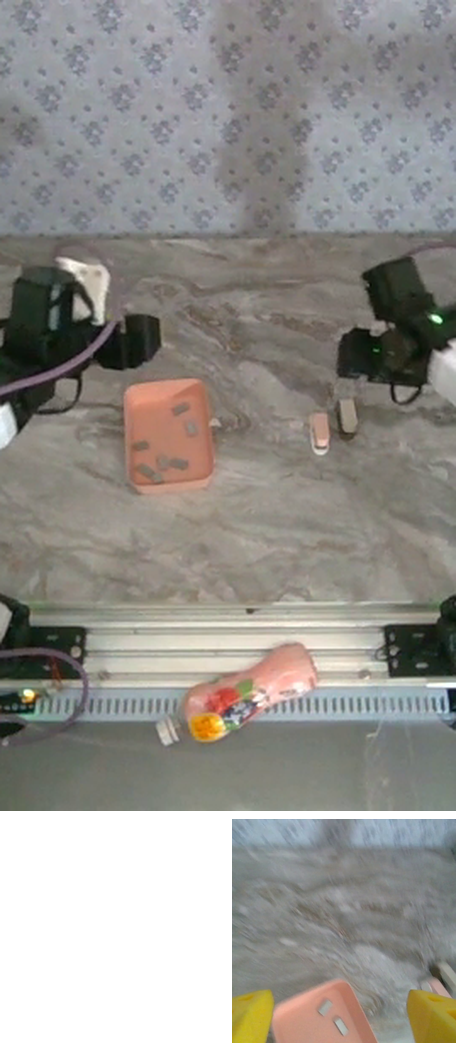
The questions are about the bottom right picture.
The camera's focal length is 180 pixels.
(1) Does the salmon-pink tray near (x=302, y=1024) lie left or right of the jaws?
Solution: From the hand's current position, the salmon-pink tray near (x=302, y=1024) is to the left.
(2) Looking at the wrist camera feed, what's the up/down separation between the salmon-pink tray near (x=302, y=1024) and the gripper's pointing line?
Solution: Aligning the fingers with the salmon-pink tray near (x=302, y=1024), as seen in the wrist camera, takes a vertical move of 0.190 m down.
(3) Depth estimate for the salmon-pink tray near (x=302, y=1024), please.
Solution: The camera is separated from the salmon-pink tray near (x=302, y=1024) by 0.293 m.
